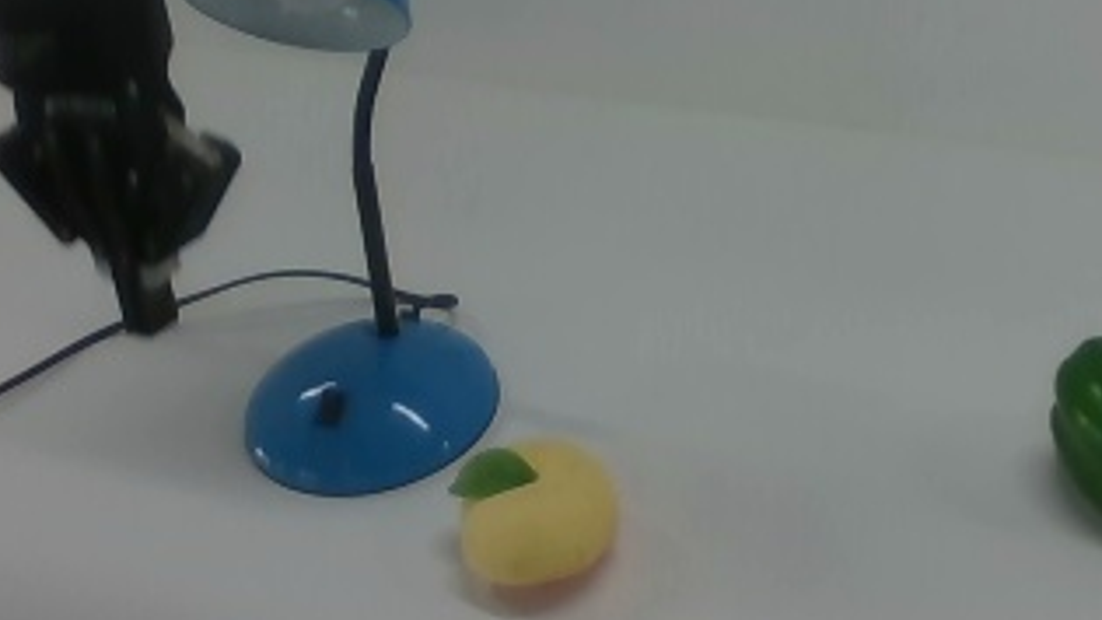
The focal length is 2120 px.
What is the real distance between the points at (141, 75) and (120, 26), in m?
0.02
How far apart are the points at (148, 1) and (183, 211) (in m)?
0.09
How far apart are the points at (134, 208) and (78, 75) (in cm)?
7.3
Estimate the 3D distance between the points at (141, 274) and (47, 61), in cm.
11.6
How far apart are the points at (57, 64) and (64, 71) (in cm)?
0.4
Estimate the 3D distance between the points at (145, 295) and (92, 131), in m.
0.08
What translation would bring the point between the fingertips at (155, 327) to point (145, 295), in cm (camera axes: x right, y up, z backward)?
-0.1, 1.5, 1.8
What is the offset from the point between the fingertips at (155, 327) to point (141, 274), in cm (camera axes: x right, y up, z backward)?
-0.1, 2.4, 2.3
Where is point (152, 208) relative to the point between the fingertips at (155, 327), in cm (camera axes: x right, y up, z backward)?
0.6, 5.3, 3.3
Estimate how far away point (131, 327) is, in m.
0.94
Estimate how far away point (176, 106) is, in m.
0.88
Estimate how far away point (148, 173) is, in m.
0.89
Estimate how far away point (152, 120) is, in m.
0.87
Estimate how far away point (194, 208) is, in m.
0.88
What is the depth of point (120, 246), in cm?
91.4
